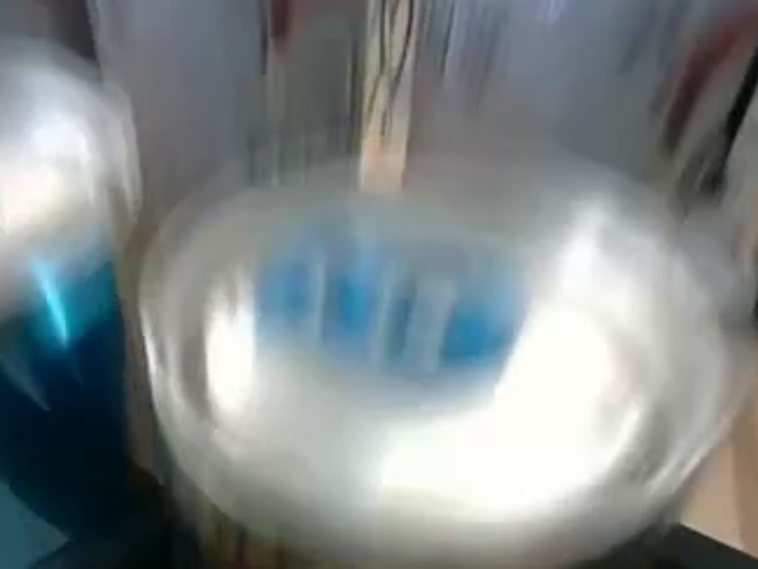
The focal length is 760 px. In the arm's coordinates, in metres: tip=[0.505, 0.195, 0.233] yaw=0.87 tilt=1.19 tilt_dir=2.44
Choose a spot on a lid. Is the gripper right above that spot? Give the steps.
Lid: at (437, 383)
Going straight down, the gripper lands at: (384, 521)
Gap right in the image ≈ 0.004 m
Gap up in the image ≈ -0.005 m (measured in the arm's xy plane; from this camera angle, the point appears above the landing spot)
Image right, in the arm's axes = (cos(yaw), sin(yaw)) = (cos(0.87), sin(0.87)) = (0.645, 0.764)
Image up, in the arm's axes = (-sin(yaw), cos(yaw)) = (-0.764, 0.645)
Move = gap right * image right + gap up * image up = 0.004 * (0.645, 0.764) + (-0.005) * (-0.764, 0.645) = (0.006, 0.000) m
Goal = tip + move = (0.505, 0.195) + (0.006, 0.000) = (0.511, 0.195) m
Length of the move = sqrt(0.006^2 + 0.000^2) = 0.006 m
Lined up (within 0.02 m)? 0.006 < 0.02, so yes
